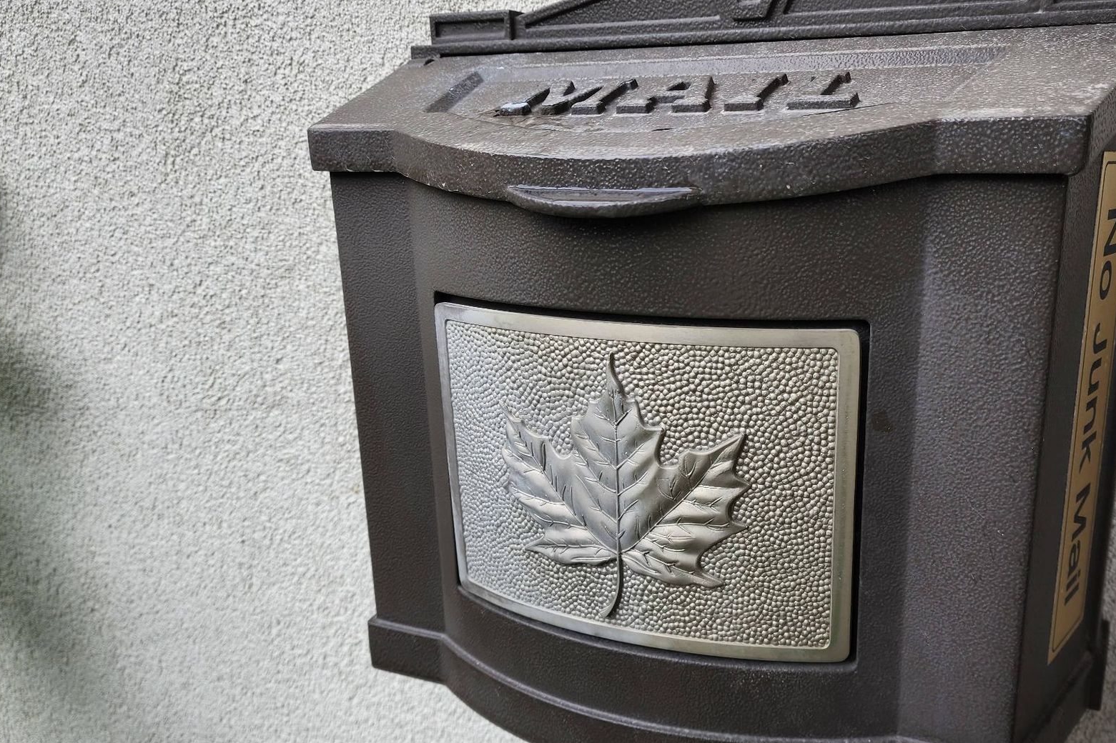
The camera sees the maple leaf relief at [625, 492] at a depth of 600 mm.
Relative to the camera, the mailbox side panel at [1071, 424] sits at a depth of 595 mm.
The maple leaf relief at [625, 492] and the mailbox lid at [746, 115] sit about 182 mm from each other.
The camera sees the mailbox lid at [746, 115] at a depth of 581 mm.
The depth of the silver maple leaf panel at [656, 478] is 594 mm.
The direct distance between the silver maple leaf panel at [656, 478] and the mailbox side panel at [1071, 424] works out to 194 mm.
